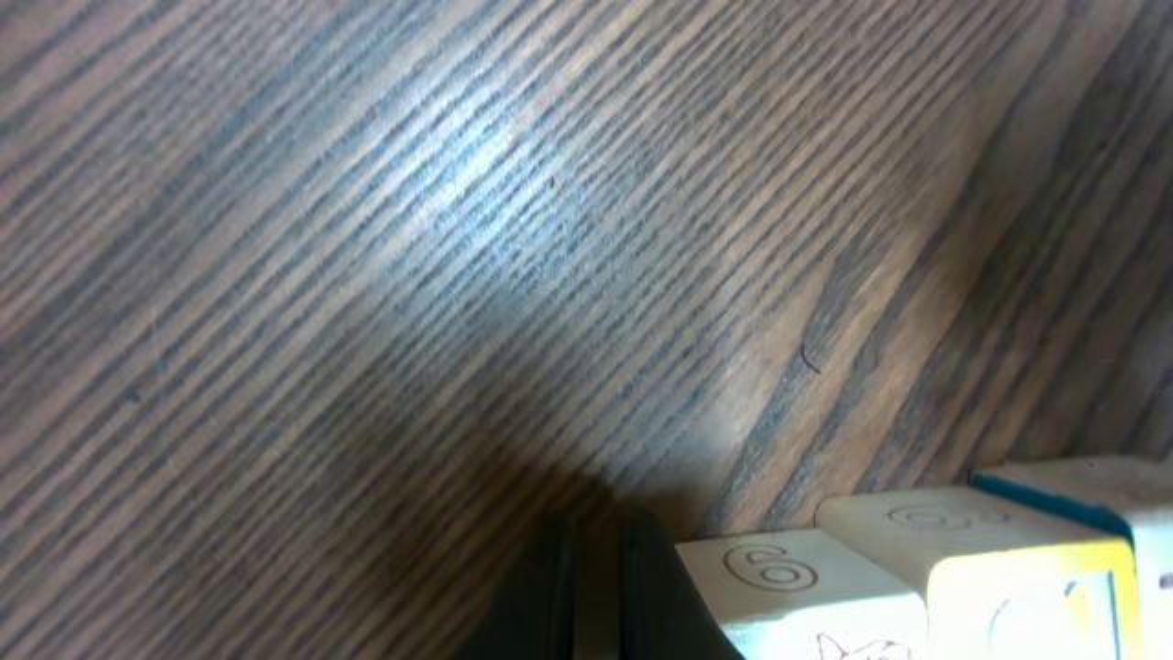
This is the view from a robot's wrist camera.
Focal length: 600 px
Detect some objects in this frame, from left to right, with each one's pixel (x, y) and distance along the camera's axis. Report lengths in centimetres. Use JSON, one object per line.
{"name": "white wooden block", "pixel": [796, 593], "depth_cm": 8.0}
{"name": "white wooden block", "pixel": [997, 578], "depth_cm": 7.7}
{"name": "white wooden block", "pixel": [1131, 497], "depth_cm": 8.7}

